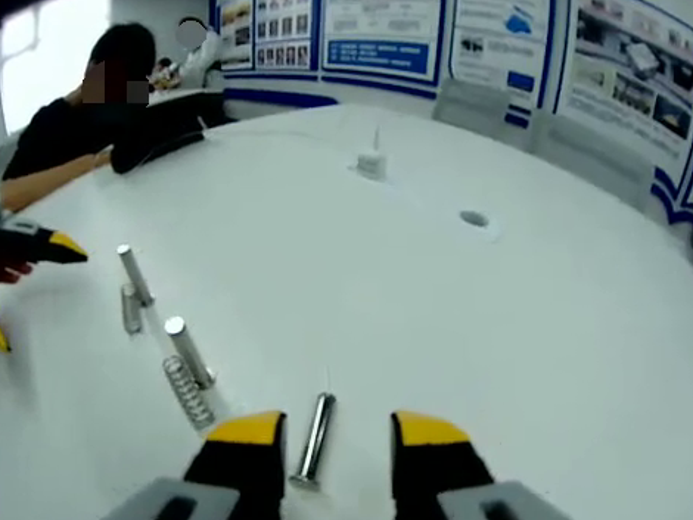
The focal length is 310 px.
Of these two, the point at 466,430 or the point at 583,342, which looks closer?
the point at 466,430

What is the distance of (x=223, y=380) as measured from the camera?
0.182 m

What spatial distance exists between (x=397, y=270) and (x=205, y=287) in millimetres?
173

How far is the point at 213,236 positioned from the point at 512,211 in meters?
0.409

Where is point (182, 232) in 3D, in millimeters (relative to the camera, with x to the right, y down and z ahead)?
(-187, -33, 319)

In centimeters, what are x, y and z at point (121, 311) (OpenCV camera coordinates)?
(-19.6, 4.4, 21.8)

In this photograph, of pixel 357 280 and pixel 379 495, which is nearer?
pixel 379 495

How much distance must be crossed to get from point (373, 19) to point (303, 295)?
2540 mm

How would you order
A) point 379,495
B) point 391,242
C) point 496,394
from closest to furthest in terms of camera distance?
point 379,495 < point 496,394 < point 391,242

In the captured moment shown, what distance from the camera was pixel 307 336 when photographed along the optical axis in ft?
0.714

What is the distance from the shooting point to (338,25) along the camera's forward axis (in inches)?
83.51

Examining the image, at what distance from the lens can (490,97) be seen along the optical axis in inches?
59.15

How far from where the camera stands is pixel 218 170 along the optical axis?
18.51 inches

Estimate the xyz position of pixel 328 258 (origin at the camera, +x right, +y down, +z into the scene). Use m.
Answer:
(-0.017, -0.001, 0.293)

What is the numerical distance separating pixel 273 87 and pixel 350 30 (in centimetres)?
127.7

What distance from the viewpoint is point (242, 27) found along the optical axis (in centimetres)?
289.3

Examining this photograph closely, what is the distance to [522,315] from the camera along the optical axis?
0.799 feet

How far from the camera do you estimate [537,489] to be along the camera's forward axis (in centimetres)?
12.3

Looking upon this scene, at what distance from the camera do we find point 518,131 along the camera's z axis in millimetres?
1648

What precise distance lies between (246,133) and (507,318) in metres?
0.666

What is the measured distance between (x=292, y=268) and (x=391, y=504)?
0.207m

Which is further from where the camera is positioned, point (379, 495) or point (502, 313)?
point (502, 313)

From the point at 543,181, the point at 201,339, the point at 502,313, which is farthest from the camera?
the point at 543,181
